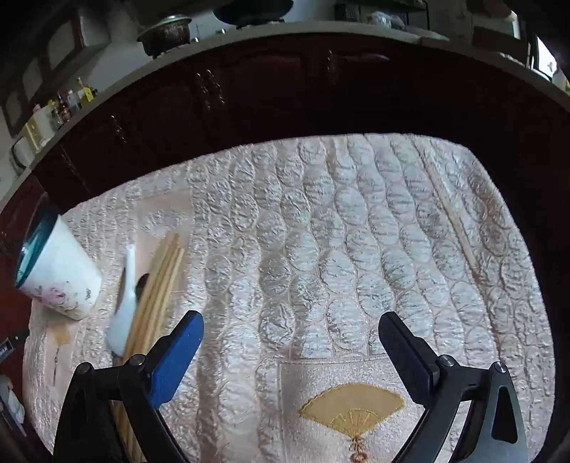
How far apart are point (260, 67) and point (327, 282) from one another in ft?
2.53

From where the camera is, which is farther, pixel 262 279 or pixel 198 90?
pixel 198 90

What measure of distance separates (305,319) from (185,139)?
0.87m

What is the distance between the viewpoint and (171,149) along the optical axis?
2.439 ft

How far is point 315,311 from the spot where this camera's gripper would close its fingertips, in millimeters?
21

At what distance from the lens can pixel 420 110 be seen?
0.64 m

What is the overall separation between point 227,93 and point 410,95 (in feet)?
2.36

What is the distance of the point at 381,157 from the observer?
0.673ft

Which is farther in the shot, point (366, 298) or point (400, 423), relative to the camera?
point (366, 298)

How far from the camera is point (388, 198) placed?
0.19m

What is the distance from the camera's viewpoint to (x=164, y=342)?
7.9 centimetres

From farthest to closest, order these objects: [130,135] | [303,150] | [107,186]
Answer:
[107,186], [130,135], [303,150]

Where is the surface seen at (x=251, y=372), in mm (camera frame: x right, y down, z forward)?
(-22, 74, 121)

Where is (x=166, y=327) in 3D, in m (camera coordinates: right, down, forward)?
(-0.096, 0.059, 0.149)

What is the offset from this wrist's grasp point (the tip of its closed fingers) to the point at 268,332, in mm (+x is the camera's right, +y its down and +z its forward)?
(-13, 15, 7)

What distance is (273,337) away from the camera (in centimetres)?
13.4

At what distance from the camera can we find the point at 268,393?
4.40 inches

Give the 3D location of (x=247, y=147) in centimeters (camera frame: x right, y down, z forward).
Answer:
(-4.5, -11.8, 22.4)

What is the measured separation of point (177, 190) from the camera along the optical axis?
231mm

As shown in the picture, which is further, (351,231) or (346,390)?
(351,231)

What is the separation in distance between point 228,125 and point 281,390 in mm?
853

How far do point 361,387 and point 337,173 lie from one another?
7.33 inches

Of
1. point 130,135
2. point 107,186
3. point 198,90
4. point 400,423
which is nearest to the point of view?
point 400,423

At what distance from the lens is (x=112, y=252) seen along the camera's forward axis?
21.4cm

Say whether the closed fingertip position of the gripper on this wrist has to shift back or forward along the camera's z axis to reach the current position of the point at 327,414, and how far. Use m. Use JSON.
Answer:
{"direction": "back", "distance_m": 0.030}

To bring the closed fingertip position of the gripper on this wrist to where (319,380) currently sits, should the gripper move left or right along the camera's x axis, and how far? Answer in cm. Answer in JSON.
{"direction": "right", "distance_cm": 1.8}

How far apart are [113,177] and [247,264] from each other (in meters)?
1.06
